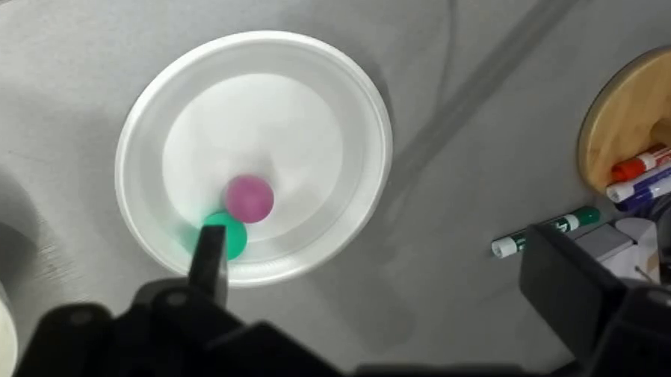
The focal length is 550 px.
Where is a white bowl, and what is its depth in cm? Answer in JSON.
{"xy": [261, 107], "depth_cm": 43.6}
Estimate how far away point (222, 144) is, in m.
0.443
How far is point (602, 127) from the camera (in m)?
0.540
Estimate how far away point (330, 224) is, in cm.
48.6
